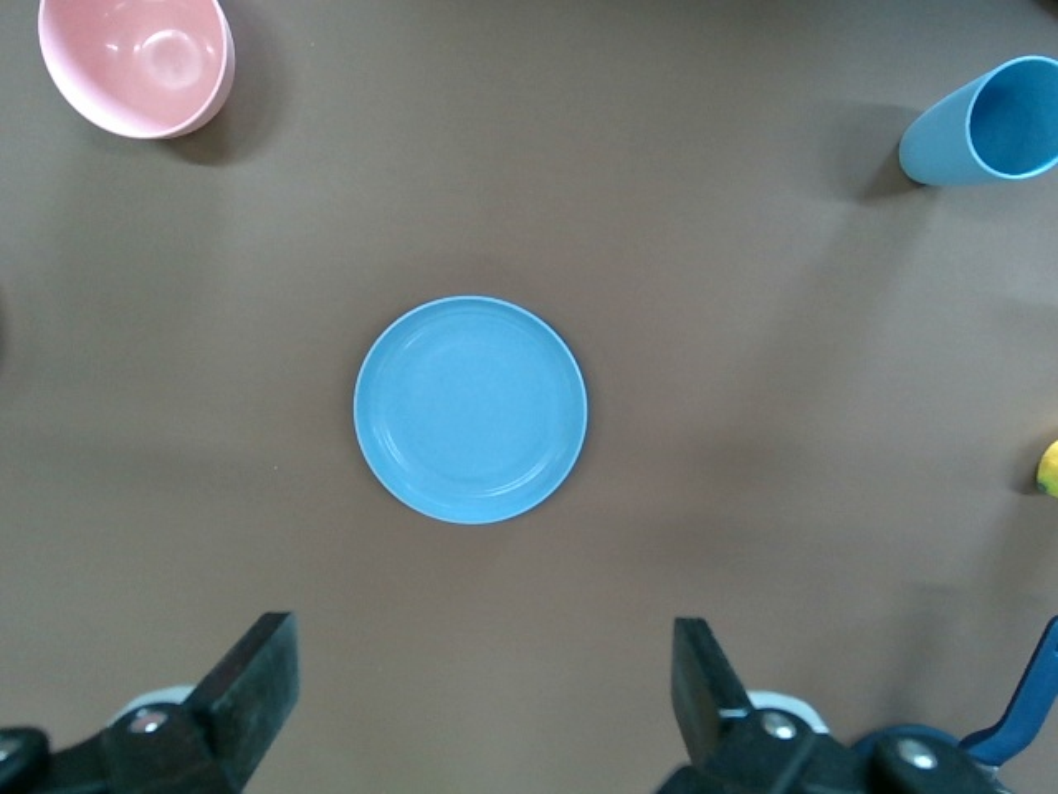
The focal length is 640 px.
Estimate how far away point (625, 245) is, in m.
0.545
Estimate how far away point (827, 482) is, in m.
0.584
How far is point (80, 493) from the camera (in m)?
0.585
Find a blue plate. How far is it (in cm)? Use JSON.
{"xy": [471, 397], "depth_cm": 56.6}
